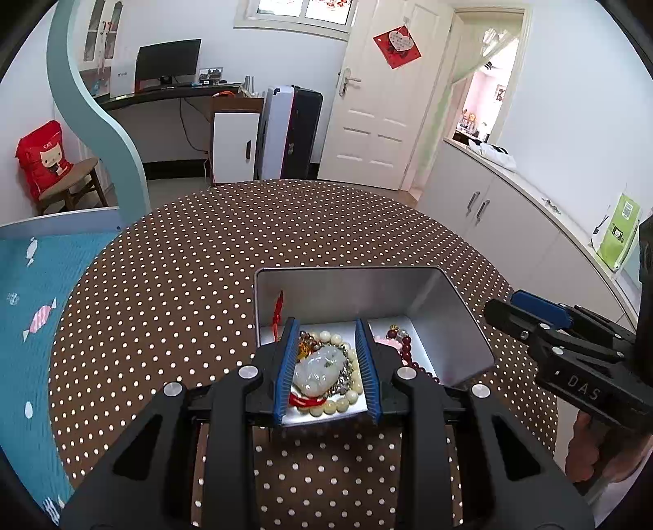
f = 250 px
(1) Judging by depth only, is point (365, 264) nearer to the viewer than point (230, 122)?
Solution: Yep
(2) What's the camera-distance offset of point (469, 267) beyond point (330, 400)?
Solution: 17.1 cm
(3) how far away is point (433, 298) from the camera in this shot
Solution: 19.1 cm
